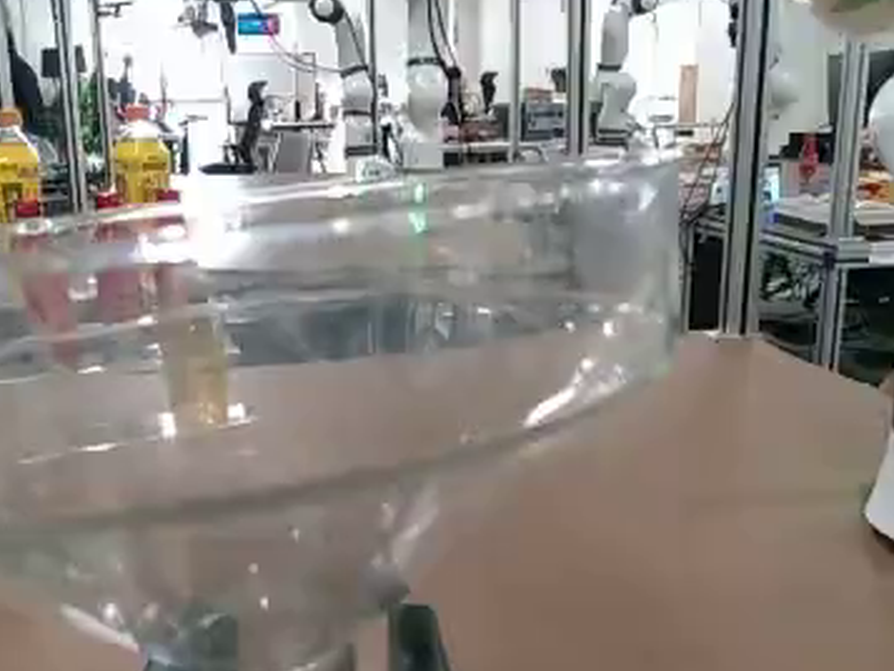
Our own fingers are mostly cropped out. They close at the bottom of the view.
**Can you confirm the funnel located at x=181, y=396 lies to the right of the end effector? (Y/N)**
N

